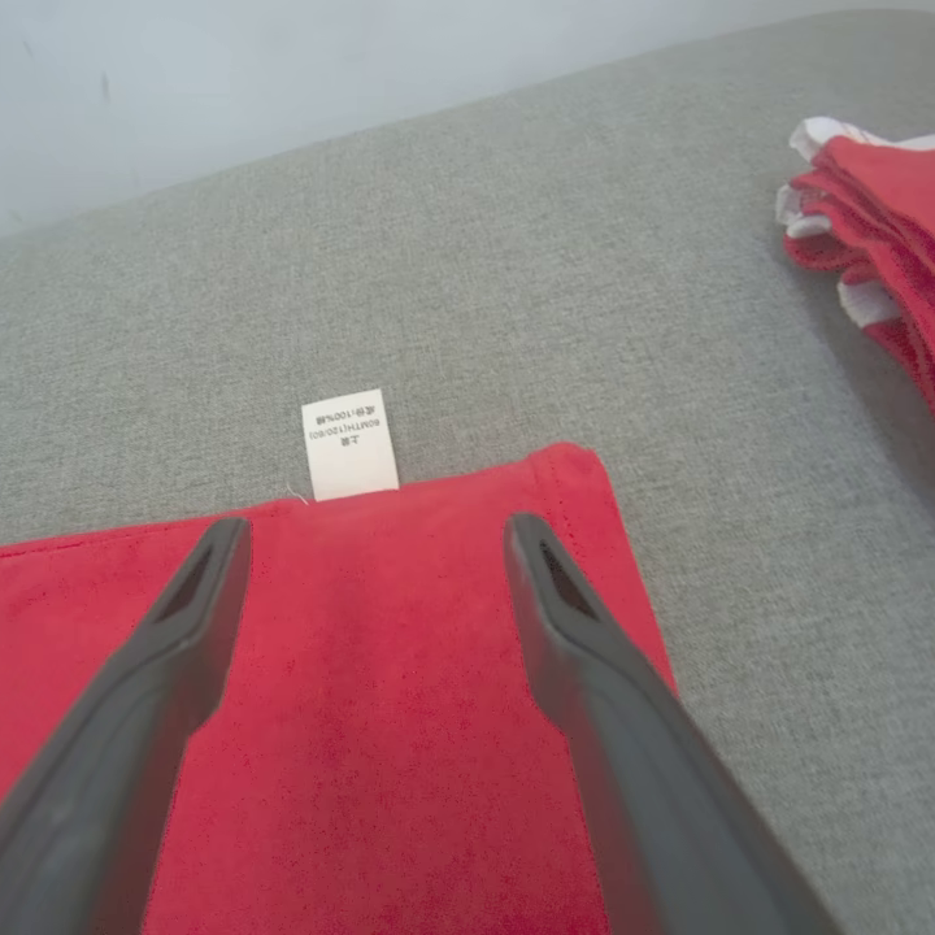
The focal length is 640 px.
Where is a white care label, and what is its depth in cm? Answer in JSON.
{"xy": [347, 423], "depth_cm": 21.5}
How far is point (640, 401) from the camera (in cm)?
20.2
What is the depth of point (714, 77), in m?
0.295
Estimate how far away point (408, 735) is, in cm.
16.7
